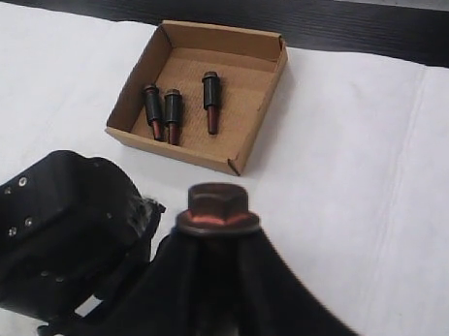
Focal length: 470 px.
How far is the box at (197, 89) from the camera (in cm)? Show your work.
Real span ≈ 15.9 cm
Endpoints: (171, 157), (222, 26)
Span in pixels = sqrt((222 - 171)^2 + (157 - 26)^2) = 141 px
Depth = focal length * real span / span in pixels = 470 * 15.9 / 141 = 53.0 cm
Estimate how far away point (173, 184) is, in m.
0.502
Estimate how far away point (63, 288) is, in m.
0.283
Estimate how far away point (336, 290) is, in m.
0.406
